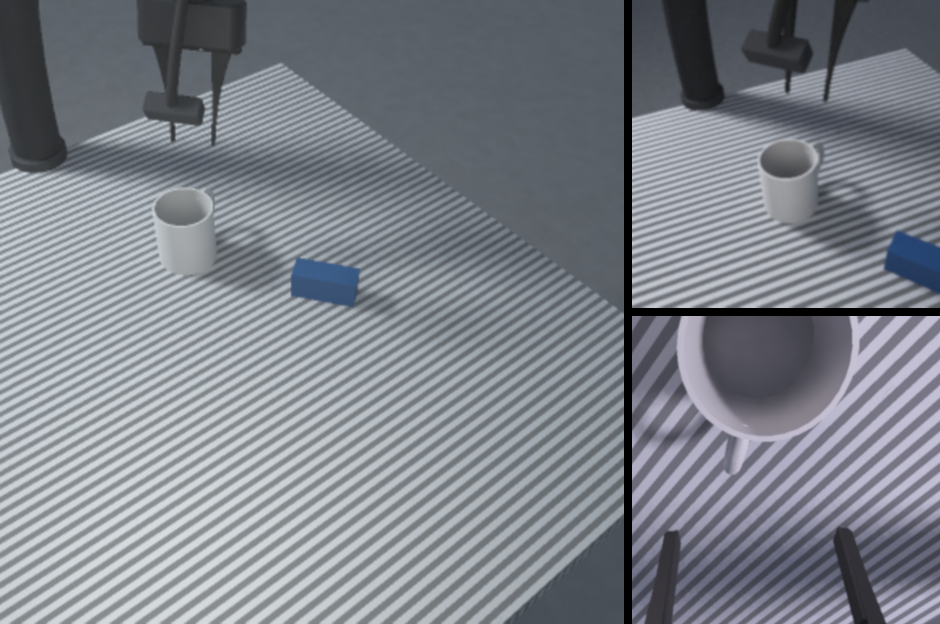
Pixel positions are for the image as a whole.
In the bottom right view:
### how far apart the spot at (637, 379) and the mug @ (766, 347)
about 0.10 m

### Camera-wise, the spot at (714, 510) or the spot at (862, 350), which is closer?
the spot at (862, 350)

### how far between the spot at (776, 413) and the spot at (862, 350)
about 0.09 m

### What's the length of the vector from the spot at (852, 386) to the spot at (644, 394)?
about 0.16 m

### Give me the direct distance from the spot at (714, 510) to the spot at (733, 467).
about 0.11 m

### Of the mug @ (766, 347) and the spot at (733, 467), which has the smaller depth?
the spot at (733, 467)

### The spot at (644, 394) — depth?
about 0.24 m

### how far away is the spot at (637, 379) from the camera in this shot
about 0.24 m

